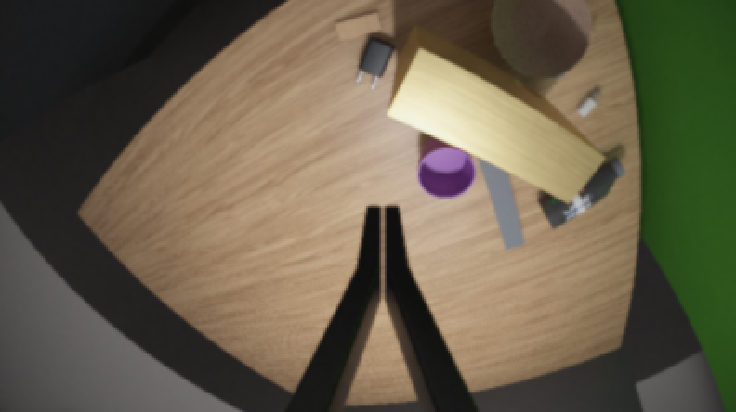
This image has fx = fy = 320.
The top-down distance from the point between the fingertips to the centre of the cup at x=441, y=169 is 0.15 m.
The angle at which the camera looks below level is 52 deg.
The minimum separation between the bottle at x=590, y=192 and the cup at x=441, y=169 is 0.12 m.
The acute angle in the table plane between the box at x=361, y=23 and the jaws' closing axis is 14 deg.
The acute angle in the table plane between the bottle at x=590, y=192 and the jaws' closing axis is 42 deg.
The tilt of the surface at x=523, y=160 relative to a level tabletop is 0 deg.
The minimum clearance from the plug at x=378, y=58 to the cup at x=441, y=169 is 0.10 m.
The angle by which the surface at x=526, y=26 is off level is 1 deg.
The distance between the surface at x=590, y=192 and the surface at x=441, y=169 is 0.22 m.
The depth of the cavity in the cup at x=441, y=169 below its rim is 0.04 m.
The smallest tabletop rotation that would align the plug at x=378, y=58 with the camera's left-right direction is 69 deg.
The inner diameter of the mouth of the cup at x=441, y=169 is 0.07 m.
